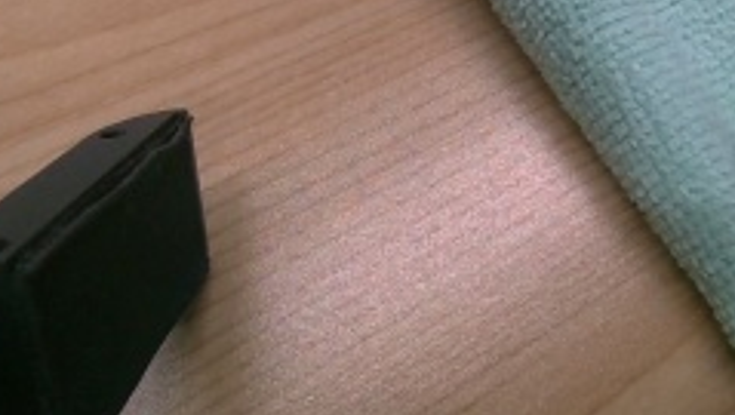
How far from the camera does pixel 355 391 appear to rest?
96mm

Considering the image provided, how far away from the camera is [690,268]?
3.49 inches

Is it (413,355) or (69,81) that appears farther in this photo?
(69,81)

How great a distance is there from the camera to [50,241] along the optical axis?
0.07 metres

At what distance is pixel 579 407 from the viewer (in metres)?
0.09

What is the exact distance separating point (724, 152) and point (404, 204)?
4.7 centimetres

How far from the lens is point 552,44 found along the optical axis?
0.09 m

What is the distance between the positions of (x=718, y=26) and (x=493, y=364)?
6.1cm

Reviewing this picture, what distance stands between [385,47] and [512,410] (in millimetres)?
61

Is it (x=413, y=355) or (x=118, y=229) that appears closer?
(x=118, y=229)

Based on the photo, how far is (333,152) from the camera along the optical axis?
0.11 m

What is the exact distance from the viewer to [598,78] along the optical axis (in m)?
0.09

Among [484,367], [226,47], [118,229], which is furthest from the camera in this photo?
[226,47]

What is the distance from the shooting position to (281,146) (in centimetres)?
10.9

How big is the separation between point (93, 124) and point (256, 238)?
0.03m

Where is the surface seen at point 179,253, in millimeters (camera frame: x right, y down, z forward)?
(-23, 5, 87)

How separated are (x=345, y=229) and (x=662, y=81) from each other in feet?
0.17

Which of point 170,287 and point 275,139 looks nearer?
point 170,287

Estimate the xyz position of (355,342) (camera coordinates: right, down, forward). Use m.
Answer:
(-0.001, 0.019, 0.098)

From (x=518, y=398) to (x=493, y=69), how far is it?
0.172 ft

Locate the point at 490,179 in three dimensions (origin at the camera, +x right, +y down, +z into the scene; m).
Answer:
(0.019, -0.004, 0.103)

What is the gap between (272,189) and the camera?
0.11m

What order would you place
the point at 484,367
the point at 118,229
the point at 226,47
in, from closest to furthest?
the point at 118,229
the point at 484,367
the point at 226,47
